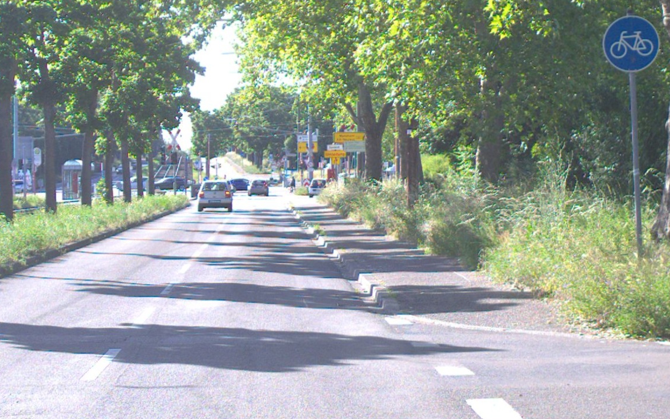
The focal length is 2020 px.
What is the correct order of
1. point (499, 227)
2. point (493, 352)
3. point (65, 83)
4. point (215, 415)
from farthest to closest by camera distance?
point (65, 83) > point (499, 227) > point (493, 352) > point (215, 415)

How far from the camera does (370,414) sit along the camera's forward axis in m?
12.6

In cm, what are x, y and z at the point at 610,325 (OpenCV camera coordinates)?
(270, 113, 1993)

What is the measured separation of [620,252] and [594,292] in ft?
3.42

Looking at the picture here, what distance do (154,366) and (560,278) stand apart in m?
8.22

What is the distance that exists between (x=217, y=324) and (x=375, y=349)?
3.32m

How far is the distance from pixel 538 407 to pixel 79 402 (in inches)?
118

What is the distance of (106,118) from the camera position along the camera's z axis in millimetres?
63535

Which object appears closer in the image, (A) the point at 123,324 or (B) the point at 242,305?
(A) the point at 123,324

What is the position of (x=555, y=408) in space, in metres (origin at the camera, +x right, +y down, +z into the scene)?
(1.39, 1.24, 12.76)

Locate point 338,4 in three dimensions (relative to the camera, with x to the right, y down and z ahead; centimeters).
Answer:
(7, -431, 4273)

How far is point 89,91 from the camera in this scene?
204ft

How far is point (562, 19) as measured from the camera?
35.4 m

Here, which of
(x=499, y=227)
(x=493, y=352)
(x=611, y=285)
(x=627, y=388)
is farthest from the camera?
(x=499, y=227)

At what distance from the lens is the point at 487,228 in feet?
99.8

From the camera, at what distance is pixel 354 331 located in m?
19.8

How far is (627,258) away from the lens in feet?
69.2

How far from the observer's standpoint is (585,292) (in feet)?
66.0

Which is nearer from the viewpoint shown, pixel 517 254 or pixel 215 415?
pixel 215 415

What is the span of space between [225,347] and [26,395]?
389cm

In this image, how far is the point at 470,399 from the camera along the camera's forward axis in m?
13.3

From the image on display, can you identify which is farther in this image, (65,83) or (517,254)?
(65,83)

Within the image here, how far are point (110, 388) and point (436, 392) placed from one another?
2.29m
